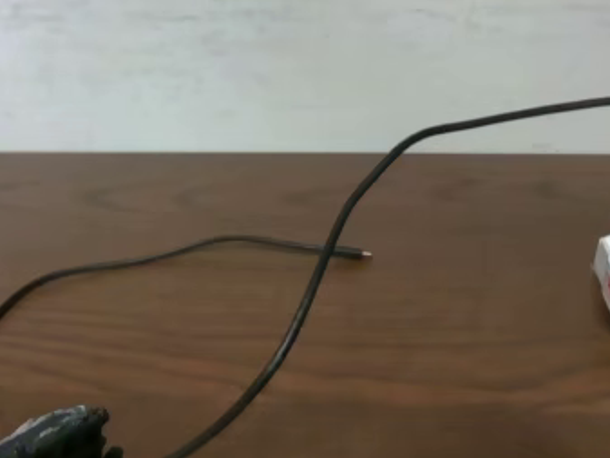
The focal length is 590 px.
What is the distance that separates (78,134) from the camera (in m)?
0.667

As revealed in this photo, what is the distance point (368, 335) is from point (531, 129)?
1.071 ft

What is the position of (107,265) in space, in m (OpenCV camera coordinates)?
(-0.147, 0.028, 0.466)

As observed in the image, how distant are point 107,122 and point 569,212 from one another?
475 millimetres

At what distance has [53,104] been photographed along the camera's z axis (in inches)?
25.77

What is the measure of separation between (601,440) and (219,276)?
0.905 feet

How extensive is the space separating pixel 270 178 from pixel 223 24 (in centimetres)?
15.3

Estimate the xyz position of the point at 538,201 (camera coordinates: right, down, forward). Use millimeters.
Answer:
(200, -23, 484)

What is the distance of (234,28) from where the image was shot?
57.8 cm

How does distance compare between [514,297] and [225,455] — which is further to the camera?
[514,297]

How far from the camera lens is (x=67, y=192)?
1.938ft

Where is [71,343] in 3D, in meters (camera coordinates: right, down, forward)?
(-0.146, 0.073, 0.392)

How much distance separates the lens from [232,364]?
0.356m

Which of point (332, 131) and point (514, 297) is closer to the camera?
point (514, 297)

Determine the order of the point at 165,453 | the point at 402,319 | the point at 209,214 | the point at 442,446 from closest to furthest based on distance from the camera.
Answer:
the point at 442,446 < the point at 165,453 < the point at 402,319 < the point at 209,214

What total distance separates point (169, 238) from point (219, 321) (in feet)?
0.418

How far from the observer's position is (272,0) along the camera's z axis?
1.834 ft

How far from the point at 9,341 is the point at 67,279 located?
0.068 m

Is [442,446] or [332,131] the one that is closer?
[442,446]

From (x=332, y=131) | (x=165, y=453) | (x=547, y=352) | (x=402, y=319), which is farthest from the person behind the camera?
(x=332, y=131)

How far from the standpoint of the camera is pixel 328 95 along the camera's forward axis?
0.592 metres

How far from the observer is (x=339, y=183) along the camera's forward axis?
0.553 m

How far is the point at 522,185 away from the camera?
1.684 feet
